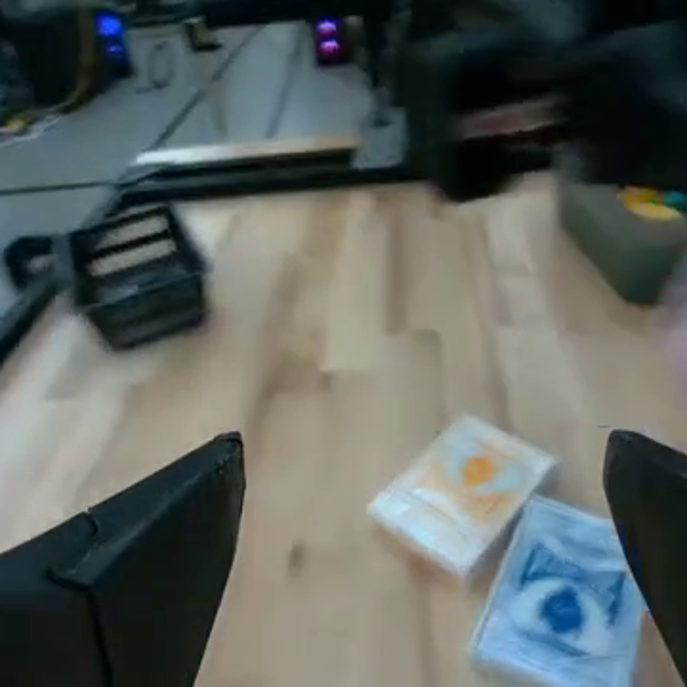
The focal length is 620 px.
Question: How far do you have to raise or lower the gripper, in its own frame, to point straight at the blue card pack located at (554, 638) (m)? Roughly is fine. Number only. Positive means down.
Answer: 0.16

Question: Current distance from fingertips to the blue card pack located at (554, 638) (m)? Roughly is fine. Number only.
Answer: 0.21

